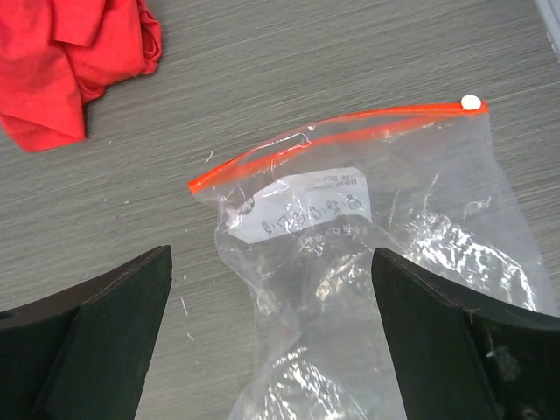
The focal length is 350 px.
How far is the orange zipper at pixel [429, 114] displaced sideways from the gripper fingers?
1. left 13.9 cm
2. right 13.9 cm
2
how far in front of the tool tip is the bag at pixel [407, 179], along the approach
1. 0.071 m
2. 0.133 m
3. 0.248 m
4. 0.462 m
2
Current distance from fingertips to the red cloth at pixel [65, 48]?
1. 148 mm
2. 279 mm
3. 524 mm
2
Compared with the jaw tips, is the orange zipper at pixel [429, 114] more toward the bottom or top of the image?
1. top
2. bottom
1
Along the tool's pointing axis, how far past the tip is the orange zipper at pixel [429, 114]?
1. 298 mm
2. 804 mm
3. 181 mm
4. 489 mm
3
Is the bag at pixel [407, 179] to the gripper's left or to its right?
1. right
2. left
1
